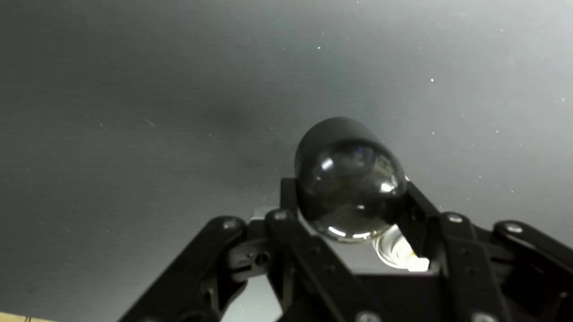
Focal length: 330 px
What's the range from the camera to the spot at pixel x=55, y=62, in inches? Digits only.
12.7

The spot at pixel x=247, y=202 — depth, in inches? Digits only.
15.8

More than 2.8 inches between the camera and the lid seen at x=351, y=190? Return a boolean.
true

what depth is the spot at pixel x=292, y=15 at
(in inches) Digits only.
12.1

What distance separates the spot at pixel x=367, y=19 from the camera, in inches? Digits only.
12.2

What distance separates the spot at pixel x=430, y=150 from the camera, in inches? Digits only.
14.7

